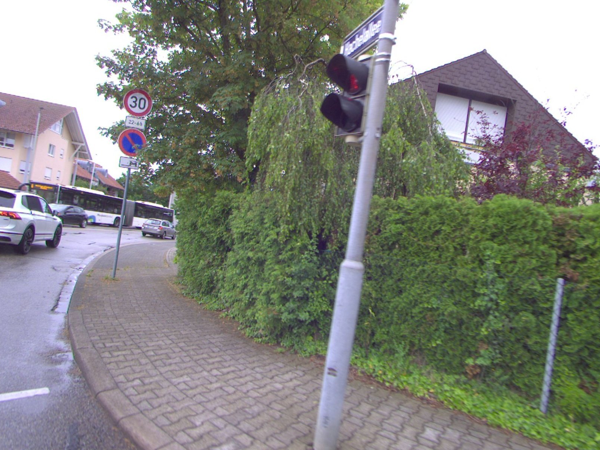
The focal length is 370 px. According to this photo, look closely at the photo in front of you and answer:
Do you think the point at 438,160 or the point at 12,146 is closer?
the point at 438,160

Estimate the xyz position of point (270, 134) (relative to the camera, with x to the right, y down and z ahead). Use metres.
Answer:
(-0.39, -1.17, 5.00)

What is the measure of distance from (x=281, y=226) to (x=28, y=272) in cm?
661

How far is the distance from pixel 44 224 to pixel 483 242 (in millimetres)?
12426

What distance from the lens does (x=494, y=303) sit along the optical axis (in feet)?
11.5

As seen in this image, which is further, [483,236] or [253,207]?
[253,207]

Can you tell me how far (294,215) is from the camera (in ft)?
15.3

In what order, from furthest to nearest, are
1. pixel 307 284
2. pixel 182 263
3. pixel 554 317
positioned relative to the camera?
pixel 182 263 > pixel 307 284 > pixel 554 317

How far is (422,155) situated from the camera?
5.50 m

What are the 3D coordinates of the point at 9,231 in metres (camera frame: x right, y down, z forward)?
(-7.19, 0.16, 9.44)

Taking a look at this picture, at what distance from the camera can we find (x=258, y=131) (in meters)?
4.85

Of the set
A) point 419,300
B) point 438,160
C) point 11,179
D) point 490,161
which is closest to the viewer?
point 419,300

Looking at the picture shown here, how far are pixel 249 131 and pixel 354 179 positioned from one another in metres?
1.61

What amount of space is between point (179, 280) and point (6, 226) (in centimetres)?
461

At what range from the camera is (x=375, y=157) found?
2496mm

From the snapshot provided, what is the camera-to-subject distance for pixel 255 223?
5.39m

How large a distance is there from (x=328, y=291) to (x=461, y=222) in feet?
5.77

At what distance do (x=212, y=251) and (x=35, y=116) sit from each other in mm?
50125

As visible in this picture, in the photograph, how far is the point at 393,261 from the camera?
445cm

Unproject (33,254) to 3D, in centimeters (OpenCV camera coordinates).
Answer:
(-774, 82, 1105)

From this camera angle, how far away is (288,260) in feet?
15.4

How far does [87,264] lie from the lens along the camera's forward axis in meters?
10.7

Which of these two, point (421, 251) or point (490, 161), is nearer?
point (421, 251)
